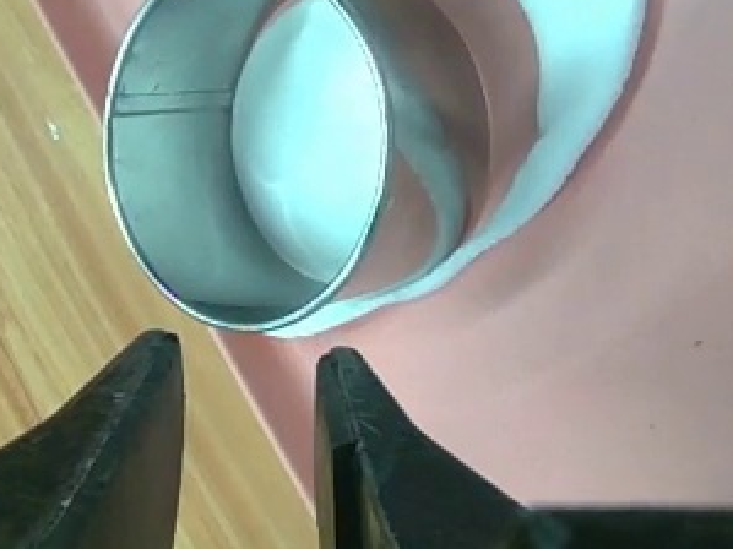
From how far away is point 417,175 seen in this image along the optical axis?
0.595ft

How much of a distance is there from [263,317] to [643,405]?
70mm

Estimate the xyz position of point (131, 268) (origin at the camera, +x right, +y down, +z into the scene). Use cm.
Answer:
(-6.2, -0.2, 27.3)

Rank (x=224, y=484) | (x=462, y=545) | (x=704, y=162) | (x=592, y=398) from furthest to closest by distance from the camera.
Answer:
(x=224, y=484)
(x=592, y=398)
(x=704, y=162)
(x=462, y=545)

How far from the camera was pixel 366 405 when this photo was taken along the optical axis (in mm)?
117

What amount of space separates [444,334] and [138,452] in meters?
0.110

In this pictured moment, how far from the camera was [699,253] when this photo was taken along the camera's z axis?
0.181 meters

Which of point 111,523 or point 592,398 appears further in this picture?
point 592,398

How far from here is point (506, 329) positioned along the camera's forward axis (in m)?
0.207

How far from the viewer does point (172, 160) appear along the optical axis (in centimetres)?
22.0

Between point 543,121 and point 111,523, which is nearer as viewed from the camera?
point 111,523

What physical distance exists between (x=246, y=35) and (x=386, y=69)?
0.185 feet

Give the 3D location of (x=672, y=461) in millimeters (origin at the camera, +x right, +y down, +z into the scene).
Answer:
(54, 33, 192)

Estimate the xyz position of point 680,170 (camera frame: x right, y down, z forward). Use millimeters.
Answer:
(52, -18, 180)

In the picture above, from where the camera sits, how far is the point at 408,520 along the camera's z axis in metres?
0.083

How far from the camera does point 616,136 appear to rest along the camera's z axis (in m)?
0.186

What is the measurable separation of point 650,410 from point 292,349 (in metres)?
0.085

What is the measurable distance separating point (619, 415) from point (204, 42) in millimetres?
109

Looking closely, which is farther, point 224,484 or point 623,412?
point 224,484

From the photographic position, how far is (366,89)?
0.683ft

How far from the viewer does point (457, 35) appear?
0.650ft

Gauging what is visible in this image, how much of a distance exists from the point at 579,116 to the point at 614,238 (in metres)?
0.023

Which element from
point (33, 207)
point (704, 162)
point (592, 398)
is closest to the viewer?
point (704, 162)
